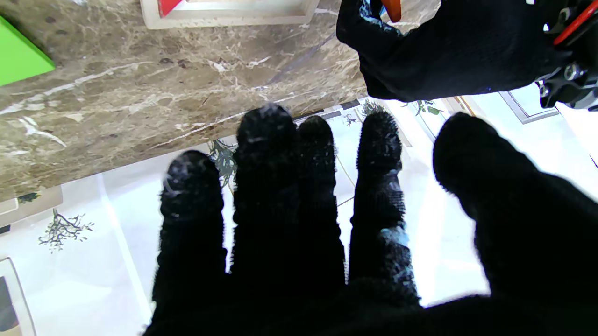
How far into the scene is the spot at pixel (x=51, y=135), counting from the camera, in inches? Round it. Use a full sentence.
The spot at pixel (x=51, y=135) has a depth from the camera of 11 inches.
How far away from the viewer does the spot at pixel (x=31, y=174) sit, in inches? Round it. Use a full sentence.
The picture puts the spot at pixel (x=31, y=174) at a depth of 13 inches.
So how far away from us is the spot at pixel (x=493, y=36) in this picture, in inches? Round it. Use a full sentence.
The spot at pixel (x=493, y=36) is at a depth of 6 inches.
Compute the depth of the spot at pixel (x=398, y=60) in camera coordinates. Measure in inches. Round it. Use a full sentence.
Relative to the camera, the spot at pixel (x=398, y=60) sits at a depth of 7 inches.
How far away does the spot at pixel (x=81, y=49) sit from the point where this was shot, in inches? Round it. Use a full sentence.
Measured from the camera, the spot at pixel (x=81, y=49) is 8 inches away.
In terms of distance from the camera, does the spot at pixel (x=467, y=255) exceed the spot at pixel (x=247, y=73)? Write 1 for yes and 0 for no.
1
